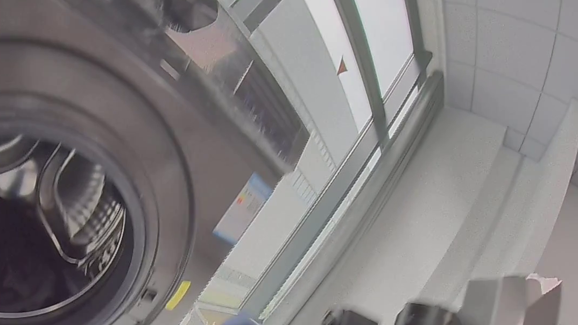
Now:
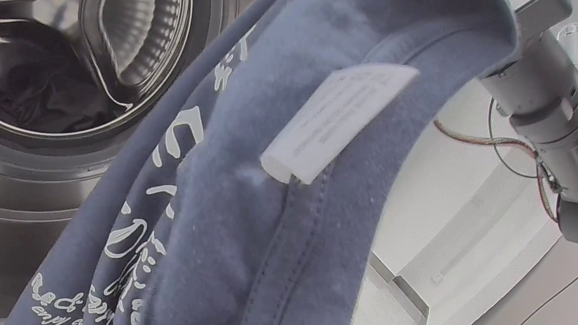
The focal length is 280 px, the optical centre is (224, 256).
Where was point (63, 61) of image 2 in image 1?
[19, 241]
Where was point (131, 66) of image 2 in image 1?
[81, 229]
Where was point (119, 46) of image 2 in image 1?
[72, 207]
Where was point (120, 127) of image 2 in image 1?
[64, 313]
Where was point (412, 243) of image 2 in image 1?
out of view
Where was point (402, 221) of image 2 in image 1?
out of view
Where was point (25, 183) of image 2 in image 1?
out of view
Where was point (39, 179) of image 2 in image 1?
out of view
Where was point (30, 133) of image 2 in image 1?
out of view
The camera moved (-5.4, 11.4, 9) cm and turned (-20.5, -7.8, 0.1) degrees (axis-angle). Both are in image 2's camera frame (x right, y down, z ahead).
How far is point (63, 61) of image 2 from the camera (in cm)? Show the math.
Same point in image 1: (19, 241)
Lens distortion: too large to triangulate
Estimated depth ≈ 34.6 cm
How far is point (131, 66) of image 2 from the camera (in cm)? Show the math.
Same point in image 1: (81, 229)
Lens distortion: too large to triangulate
Estimated depth ≈ 49.5 cm
